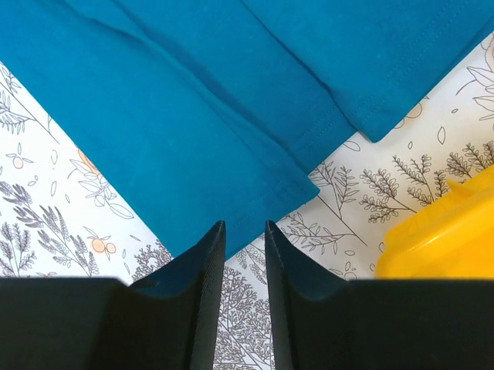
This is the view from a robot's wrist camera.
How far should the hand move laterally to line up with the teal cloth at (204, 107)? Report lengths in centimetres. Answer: 2.6 cm left or so.
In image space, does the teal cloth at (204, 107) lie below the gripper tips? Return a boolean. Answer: False.
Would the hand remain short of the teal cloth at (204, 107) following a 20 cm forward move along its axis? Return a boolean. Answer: false
